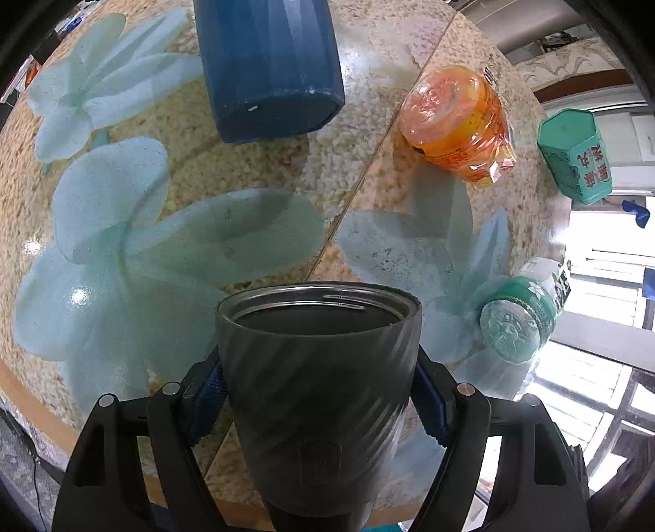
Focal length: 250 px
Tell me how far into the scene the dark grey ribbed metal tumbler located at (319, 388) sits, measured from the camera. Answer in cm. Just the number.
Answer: 6.3
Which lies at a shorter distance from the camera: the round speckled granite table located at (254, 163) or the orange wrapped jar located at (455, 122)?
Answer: orange wrapped jar
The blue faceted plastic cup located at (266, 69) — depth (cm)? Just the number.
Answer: 6.8
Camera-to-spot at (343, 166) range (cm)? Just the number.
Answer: 13.7
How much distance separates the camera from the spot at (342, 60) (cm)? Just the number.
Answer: 12.8
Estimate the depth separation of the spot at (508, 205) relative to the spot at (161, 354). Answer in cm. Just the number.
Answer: 6.5
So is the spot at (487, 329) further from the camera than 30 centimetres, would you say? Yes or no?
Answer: no
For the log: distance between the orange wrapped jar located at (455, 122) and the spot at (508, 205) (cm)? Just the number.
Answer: 14.1
